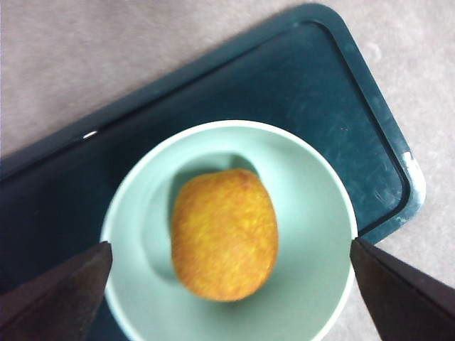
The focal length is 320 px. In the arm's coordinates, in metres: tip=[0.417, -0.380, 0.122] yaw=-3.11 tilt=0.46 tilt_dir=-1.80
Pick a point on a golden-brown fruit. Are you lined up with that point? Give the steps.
Golden-brown fruit: at (224, 234)
Going straight down, the gripper lands at: (226, 237)
Offset right in the image ≈ 0.000 m
Offset up in the image ≈ 0.002 m
Image right, in the arm's axes = (cos(yaw), sin(yaw)) = (cos(-3.11), sin(-3.11)) = (-1.000, -0.032)
Image up, in the arm's axes = (-sin(yaw), cos(yaw)) = (0.032, -1.000)
Move = offset right * image right + offset up * image up = 0.000 * (-1.000, -0.032) + 0.002 * (0.032, -1.000) = (0.000, -0.002) m
Target = tip + move = (0.417, -0.380) + (0.000, -0.002) = (0.417, -0.382) m
Distance to move = sqrt(0.000^2 + (-0.002)^2) = 0.002 m
Lined up (within 0.02 m)? 0.002 < 0.02, so yes
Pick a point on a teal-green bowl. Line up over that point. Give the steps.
Teal-green bowl: at (305, 205)
Going straight down, the gripper lands at: (226, 237)
Offset right in the image ≈ 0.049 m
Offset up in the image ≈ 0.014 m
Image right, in the arm's axes = (cos(yaw), sin(yaw)) = (cos(-3.11), sin(-3.11)) = (-1.000, -0.032)
Image up, in the arm's axes = (-sin(yaw), cos(yaw)) = (0.032, -1.000)
Move = offset right * image right + offset up * image up = 0.049 * (-1.000, -0.032) + 0.014 * (0.032, -1.000) = (-0.049, -0.016) m
Target = tip + move = (0.417, -0.380) + (-0.049, -0.016) = (0.368, -0.396) m
Distance to move = sqrt((-0.049)^2 + (-0.016)^2) = 0.052 m
Lined up to begin with (within 0.02 m)? 0.052 >= 0.02, so no
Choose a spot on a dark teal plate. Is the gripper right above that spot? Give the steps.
Dark teal plate: at (285, 93)
Going straight down, the gripper lands at: (226, 237)
Offset right in the image ≈ 0.046 m
Offset up in the image ≈ 0.090 m
Image right, in the arm's axes = (cos(yaw), sin(yaw)) = (cos(-3.11), sin(-3.11)) = (-1.000, -0.032)
Image up, in the arm's axes = (-sin(yaw), cos(yaw)) = (0.032, -1.000)
Move = offset right * image right + offset up * image up = 0.046 * (-1.000, -0.032) + 0.090 * (0.032, -1.000) = (-0.043, -0.091) m
Target = tip + move = (0.417, -0.380) + (-0.043, -0.091) = (0.374, -0.471) m
Distance to move = sqrt((-0.043)^2 + (-0.091)^2) = 0.101 m
Lined up (within 0.02 m)? 0.101 >= 0.02, so no
